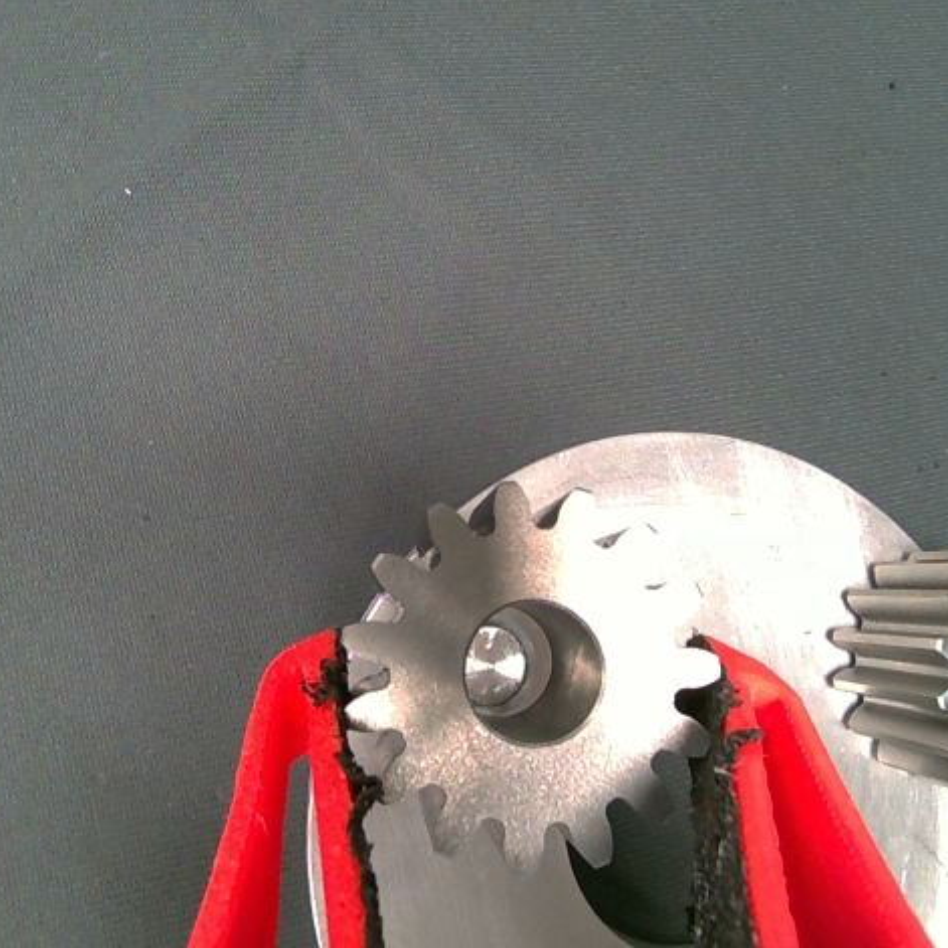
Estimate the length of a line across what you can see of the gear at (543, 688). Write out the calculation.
Physical size ≈ 3.8 cm
Endpoints: (393, 555), (660, 791)
Size in the image = √((660 - 393)² + (791 - 555)²) = 356 px
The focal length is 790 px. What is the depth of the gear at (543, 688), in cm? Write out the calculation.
Distance = focal length · physical size / size in the image = 790 · 3.8 / 356 = 8.4 cm
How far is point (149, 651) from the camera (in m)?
0.129
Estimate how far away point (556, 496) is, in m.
0.136
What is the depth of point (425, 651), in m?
0.083
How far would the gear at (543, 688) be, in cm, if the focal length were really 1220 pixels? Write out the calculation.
Distance = focal length · physical size / size in the image = 1220 · 3.8 / 356 = 13.0 cm
